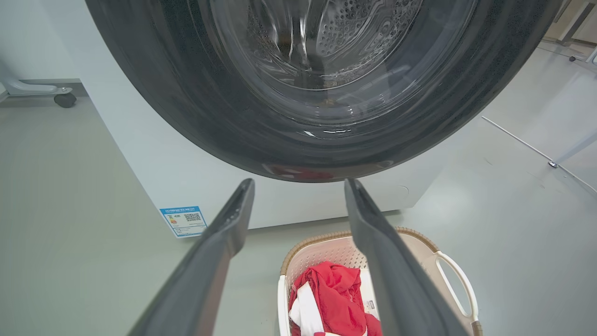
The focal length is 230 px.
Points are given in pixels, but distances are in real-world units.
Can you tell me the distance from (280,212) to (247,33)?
0.346 meters

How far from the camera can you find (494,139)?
1.056 meters

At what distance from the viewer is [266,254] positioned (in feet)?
1.751

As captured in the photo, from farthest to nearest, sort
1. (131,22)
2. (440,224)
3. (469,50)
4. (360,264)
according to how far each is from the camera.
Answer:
(440,224) > (360,264) > (469,50) > (131,22)

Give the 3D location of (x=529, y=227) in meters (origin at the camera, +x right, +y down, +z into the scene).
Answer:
(0.751, 0.160, 0.709)

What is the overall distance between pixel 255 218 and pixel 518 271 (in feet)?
2.364

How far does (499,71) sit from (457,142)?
164 mm

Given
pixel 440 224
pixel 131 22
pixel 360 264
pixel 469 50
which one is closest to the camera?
pixel 131 22

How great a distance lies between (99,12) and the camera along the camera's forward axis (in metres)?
0.191

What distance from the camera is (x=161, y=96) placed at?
24.9cm

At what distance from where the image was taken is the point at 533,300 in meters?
0.539

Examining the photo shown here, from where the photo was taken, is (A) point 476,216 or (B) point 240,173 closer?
(B) point 240,173

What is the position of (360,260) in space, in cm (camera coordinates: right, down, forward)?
(13.2, 17.6, 49.0)

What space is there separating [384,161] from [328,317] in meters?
0.273

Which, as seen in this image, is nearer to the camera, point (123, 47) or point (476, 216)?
point (123, 47)

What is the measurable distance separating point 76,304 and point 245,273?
12.69 inches

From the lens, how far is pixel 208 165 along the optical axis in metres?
0.363

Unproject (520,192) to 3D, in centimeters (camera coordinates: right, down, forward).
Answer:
(82.8, 5.2, 81.9)

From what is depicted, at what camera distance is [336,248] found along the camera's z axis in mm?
450

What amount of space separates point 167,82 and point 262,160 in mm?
155

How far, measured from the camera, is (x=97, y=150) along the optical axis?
0.678 metres

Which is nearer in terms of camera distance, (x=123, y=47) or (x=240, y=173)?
(x=123, y=47)

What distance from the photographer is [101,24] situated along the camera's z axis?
19.8 cm
